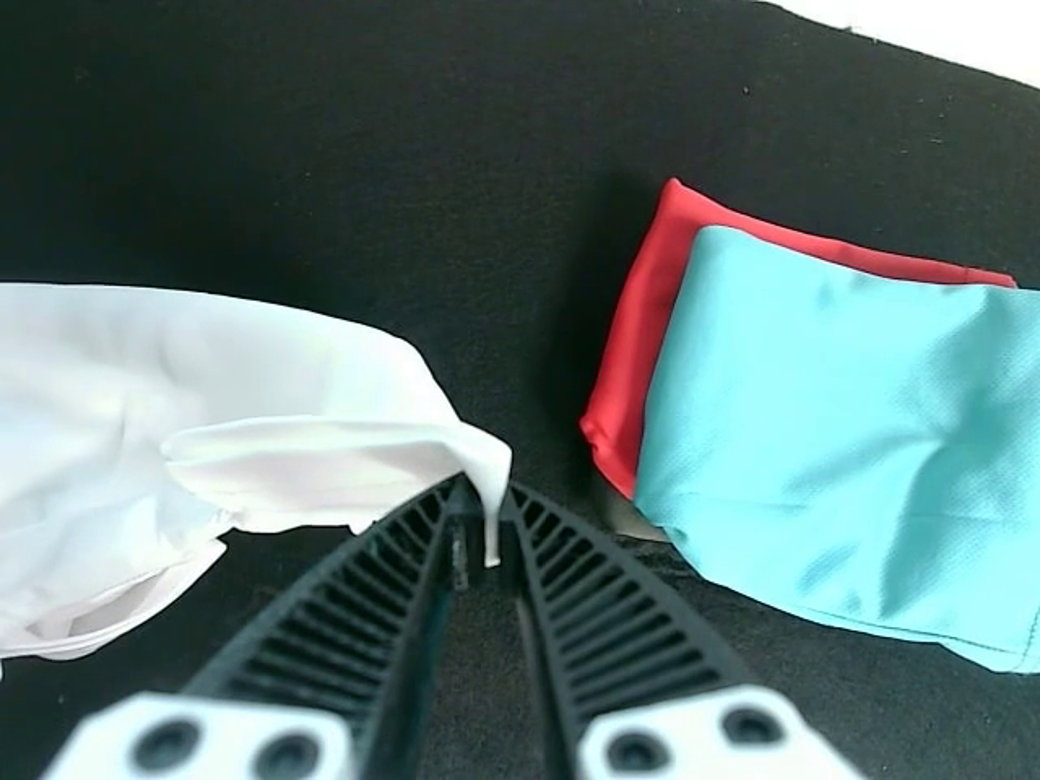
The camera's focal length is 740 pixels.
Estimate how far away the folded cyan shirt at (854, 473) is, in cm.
26.9
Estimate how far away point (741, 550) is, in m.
0.25
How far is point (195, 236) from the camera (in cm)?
34.2
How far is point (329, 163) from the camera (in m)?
0.36
